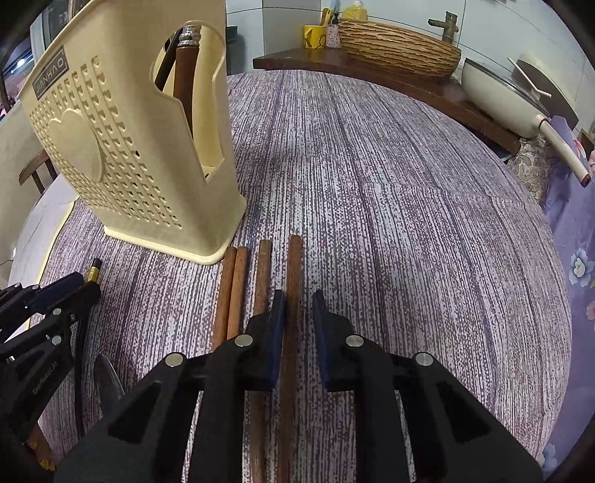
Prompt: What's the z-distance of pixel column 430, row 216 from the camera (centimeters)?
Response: 16.6

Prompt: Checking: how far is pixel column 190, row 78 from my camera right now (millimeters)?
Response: 68

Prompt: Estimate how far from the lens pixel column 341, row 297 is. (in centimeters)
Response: 13.0

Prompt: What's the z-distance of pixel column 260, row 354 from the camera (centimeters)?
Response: 7.1

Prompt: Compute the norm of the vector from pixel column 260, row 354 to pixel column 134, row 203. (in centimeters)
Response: 10.4

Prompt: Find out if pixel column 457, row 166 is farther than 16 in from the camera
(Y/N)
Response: N

